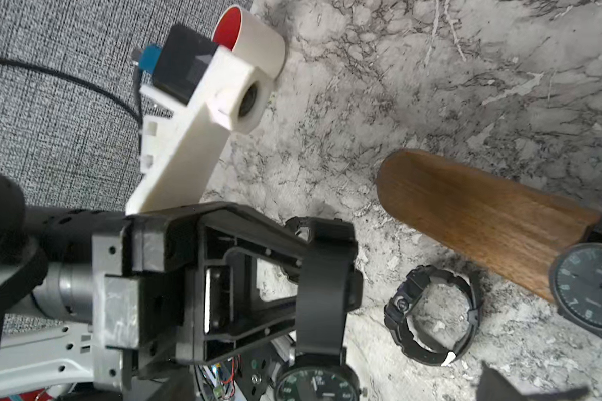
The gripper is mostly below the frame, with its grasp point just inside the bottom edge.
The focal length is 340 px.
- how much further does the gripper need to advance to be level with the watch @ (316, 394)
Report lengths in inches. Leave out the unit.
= 1.8
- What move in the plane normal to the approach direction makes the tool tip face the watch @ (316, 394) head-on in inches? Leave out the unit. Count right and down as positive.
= [-0.4, 2.7]
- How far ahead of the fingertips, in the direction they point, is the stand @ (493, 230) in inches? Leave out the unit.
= 4.2
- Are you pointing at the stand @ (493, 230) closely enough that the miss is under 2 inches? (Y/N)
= N
